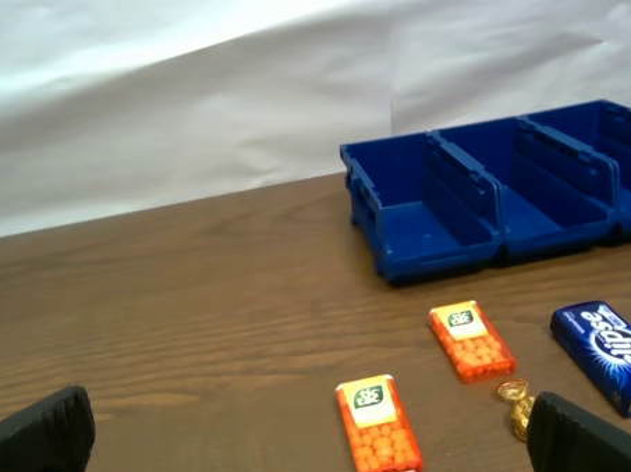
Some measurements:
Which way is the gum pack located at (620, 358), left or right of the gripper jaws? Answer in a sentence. To grasp the gum pack located at (620, 358), the jaws have to slide right.
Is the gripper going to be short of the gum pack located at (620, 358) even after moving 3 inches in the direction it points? Yes.
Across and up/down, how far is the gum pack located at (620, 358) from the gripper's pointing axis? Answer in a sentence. To line the gripper up with the gum pack located at (620, 358) in its own frame, it should move 7.1 inches to the right and 3.9 inches down.
